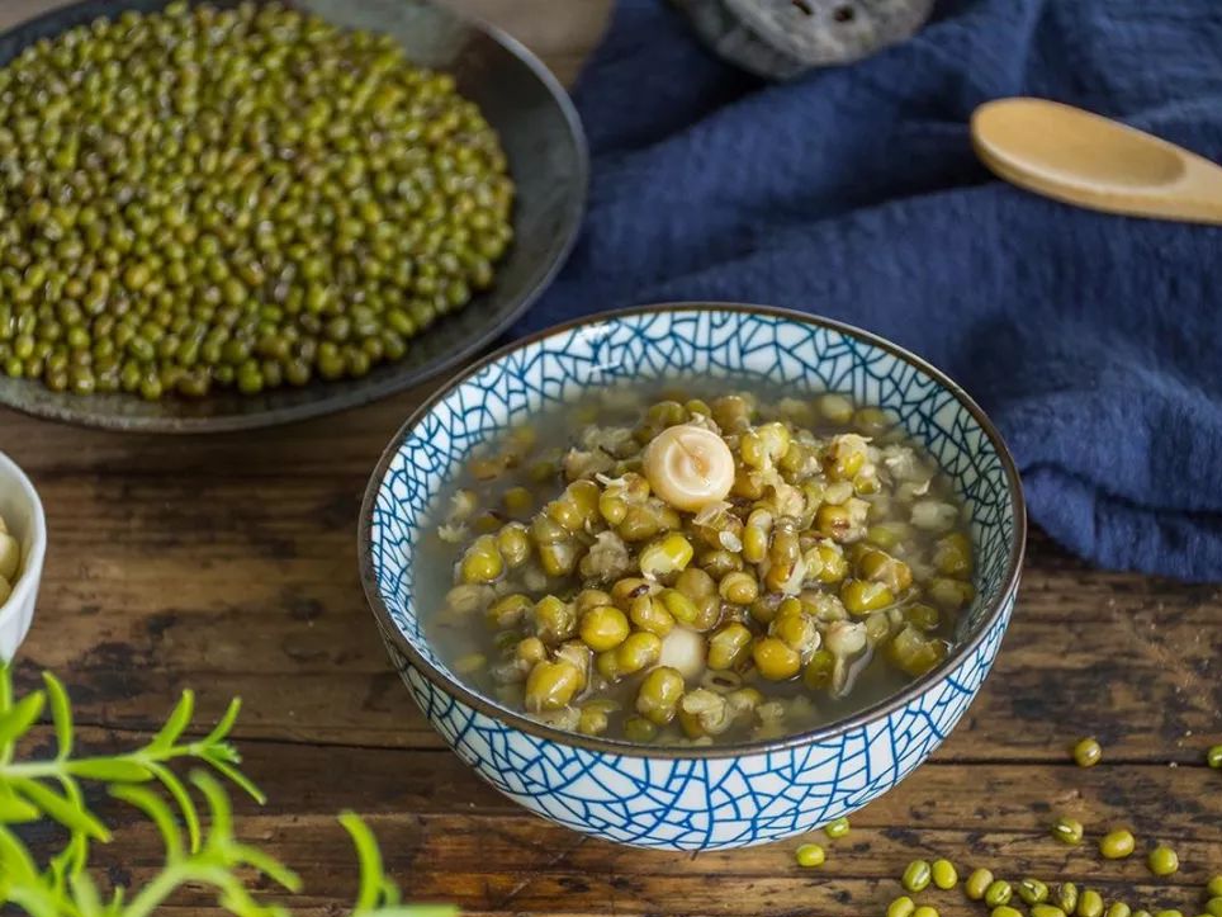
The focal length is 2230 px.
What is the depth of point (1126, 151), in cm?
54.4
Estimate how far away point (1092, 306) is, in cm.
53.6
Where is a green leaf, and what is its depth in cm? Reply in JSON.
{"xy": [61, 808], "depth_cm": 30.4}
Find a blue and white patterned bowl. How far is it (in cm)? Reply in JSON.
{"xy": [695, 775], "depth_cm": 38.3}
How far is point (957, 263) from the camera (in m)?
0.543
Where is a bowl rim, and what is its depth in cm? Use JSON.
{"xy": [691, 751], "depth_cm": 37.9}
